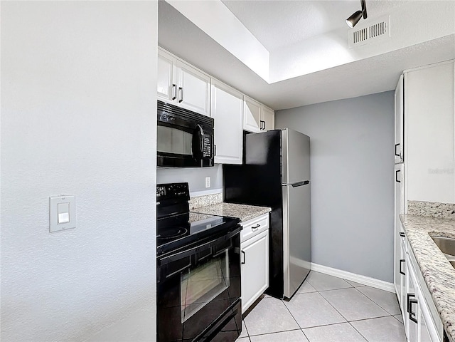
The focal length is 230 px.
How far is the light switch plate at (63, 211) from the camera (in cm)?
72.2
